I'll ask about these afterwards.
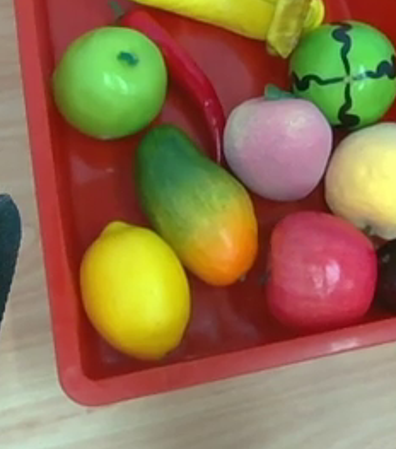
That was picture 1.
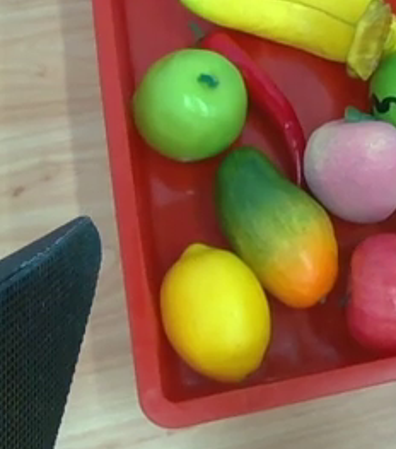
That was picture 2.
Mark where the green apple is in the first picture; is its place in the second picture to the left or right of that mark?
right
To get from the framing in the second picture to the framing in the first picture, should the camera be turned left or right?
right
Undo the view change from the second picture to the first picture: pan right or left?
left
